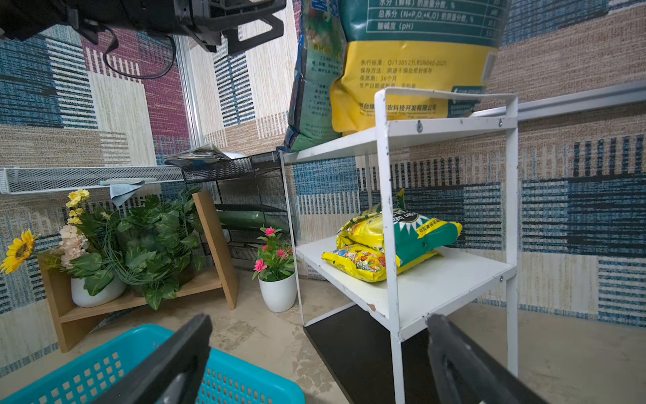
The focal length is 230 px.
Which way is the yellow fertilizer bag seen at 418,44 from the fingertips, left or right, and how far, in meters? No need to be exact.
right 0.09

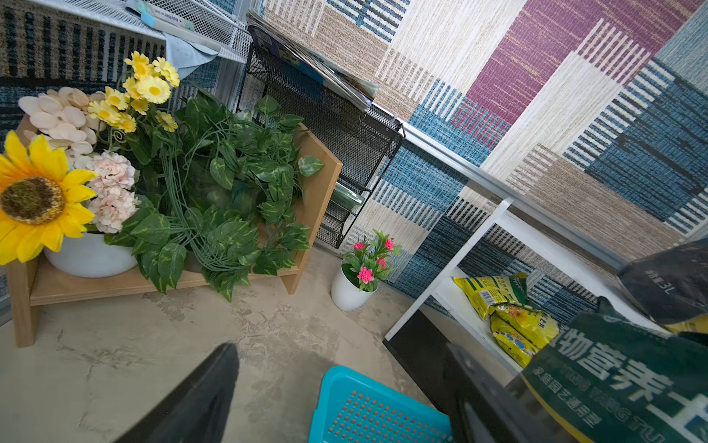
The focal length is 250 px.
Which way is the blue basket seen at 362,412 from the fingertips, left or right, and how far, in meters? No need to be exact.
right 0.03

